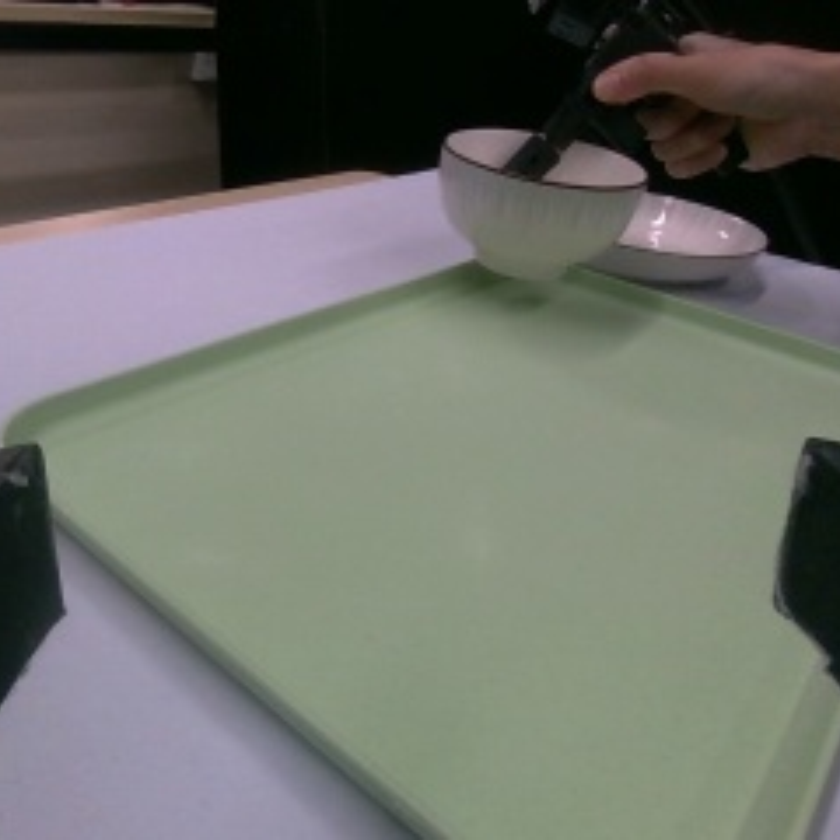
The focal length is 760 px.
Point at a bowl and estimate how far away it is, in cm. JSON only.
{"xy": [537, 225], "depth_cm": 40.2}
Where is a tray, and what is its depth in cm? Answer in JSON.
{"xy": [439, 495], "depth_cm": 28.0}
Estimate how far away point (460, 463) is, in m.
0.298
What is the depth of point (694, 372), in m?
0.391
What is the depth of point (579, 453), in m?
0.313
